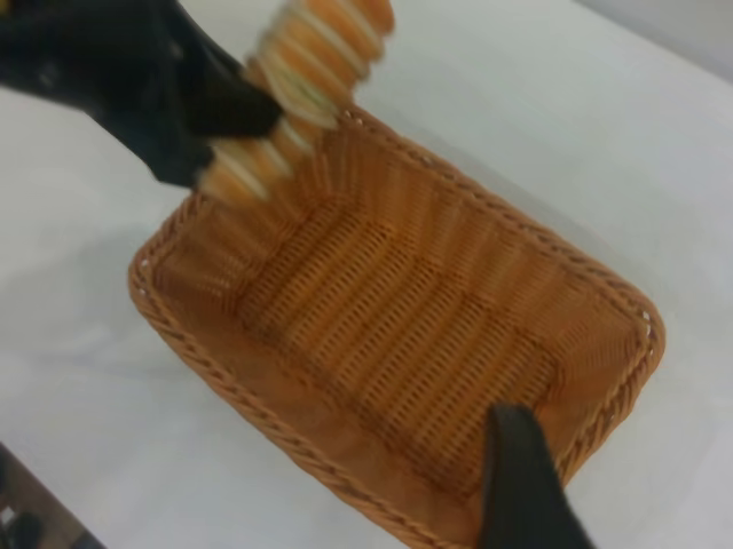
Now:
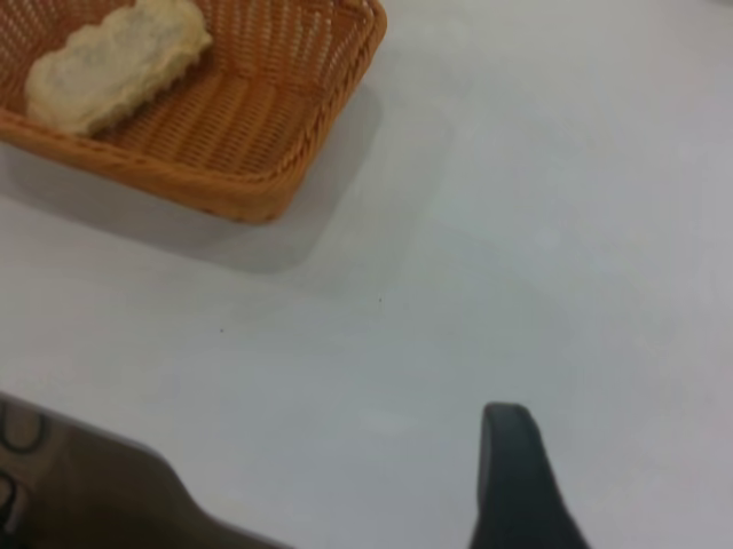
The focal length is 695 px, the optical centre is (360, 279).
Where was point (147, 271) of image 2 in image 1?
[333, 526]
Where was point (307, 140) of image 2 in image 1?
hidden
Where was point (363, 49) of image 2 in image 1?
[625, 388]
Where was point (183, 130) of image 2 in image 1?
[403, 365]
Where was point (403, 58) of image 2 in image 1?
[676, 309]
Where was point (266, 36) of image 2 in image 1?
[516, 284]
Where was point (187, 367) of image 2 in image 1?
out of view
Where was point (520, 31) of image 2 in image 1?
out of view
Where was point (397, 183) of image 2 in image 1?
[626, 489]
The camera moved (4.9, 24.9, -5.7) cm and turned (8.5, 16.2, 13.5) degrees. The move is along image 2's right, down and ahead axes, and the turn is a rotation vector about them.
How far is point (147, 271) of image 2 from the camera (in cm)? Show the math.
In image 1: (333, 526)
Lens distortion: small
Without the rotation = (333, 526) rotated by (-8.5, -16.2, -13.5) degrees = (201, 687)
Disparity in y = 687 − 271 = 416 px
Pixels from centre = 687 − 279 = 408 px
Depth = (focal length × move down − pixels from centre × move ahead) ÷ disparity = (695 × 24.9 − 408 × (-5.7)) ÷ 416 = (17305.5 − (-2325.6)) ÷ 416 = 19631.1 ÷ 416 = 47.2 cm
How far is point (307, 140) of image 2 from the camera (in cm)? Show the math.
In image 1: hidden, so can't triangulate
Depth by eye ≈ 41.9 cm
